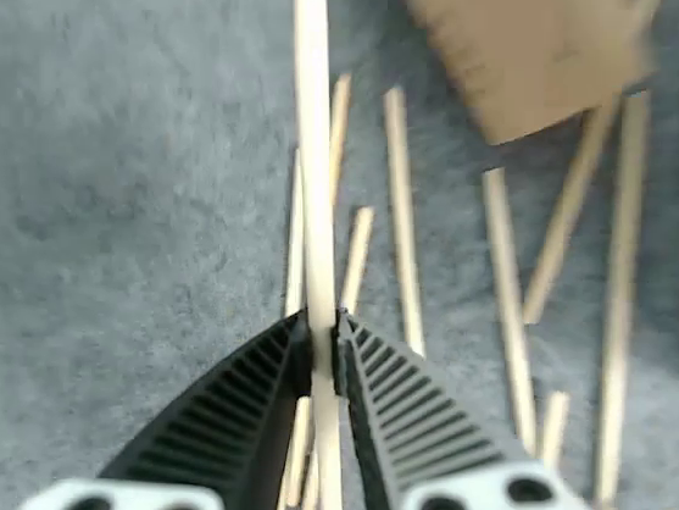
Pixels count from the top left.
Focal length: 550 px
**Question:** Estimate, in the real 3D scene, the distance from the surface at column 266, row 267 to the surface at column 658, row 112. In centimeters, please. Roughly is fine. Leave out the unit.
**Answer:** 17

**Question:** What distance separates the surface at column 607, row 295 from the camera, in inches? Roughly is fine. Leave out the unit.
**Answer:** 9

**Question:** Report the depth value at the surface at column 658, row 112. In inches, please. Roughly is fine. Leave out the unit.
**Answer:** 8

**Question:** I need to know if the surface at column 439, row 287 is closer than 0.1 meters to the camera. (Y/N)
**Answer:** N

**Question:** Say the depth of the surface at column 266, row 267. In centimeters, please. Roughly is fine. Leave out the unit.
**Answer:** 25

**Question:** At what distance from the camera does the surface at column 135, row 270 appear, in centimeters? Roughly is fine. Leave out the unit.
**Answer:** 26

